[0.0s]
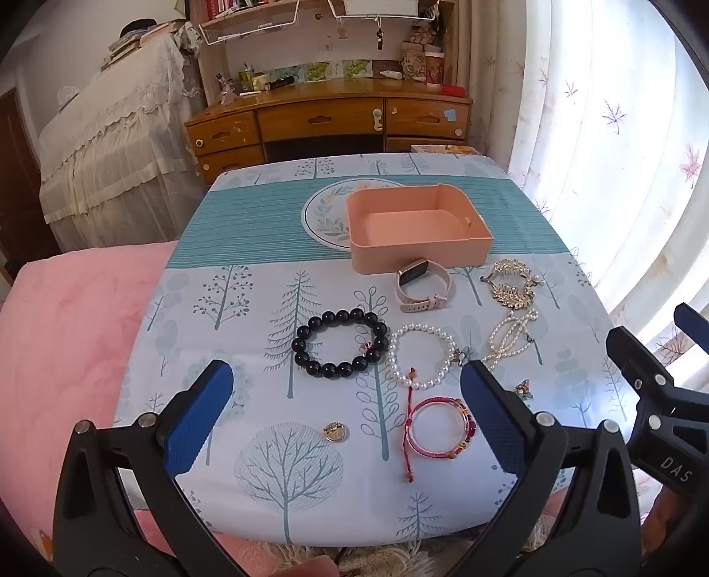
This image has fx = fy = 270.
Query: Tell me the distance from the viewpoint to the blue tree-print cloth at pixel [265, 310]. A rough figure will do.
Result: Around 334 mm.
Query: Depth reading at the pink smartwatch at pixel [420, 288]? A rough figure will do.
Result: Around 340 mm.
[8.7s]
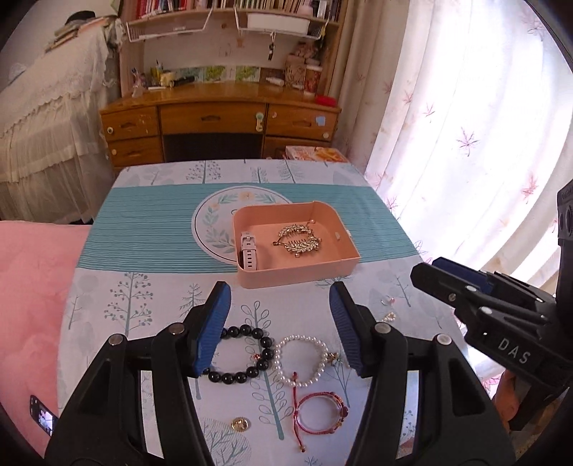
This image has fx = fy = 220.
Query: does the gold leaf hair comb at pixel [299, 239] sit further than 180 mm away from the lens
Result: Yes.
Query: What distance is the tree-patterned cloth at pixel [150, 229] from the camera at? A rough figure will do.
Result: Around 374 mm.
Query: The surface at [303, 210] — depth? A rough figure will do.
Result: Around 422 mm.
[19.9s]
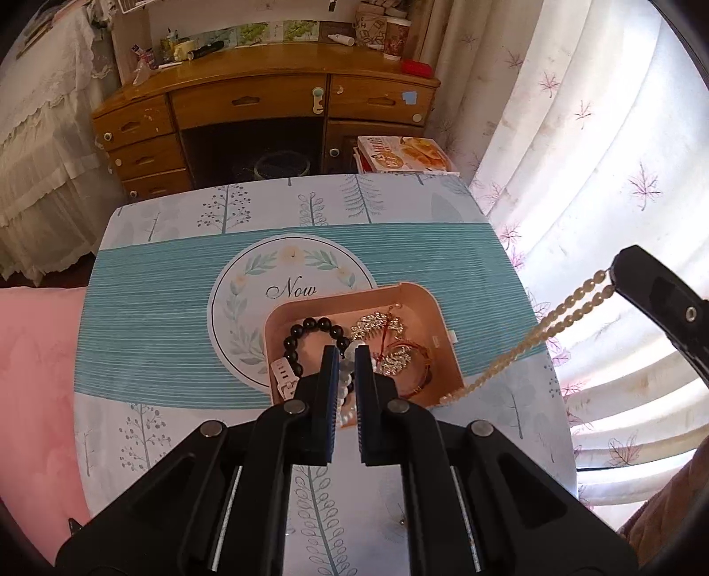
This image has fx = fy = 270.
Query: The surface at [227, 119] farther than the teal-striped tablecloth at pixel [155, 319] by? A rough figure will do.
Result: Around 449 mm.
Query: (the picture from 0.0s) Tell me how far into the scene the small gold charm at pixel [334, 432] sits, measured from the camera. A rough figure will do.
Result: Around 233 mm.
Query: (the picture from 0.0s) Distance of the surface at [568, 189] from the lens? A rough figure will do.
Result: Around 455 mm.
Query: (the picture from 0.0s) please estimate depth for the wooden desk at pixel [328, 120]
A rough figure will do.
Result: Around 980 mm.
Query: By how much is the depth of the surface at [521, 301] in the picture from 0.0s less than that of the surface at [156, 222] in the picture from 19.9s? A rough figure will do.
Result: 67 mm.
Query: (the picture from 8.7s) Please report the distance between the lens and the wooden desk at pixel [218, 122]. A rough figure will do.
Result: Around 951 mm.
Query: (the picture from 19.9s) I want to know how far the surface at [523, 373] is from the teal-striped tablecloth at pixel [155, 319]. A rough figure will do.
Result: Around 504 mm.
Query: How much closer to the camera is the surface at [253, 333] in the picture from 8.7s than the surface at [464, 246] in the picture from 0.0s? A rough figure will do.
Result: 60 mm.
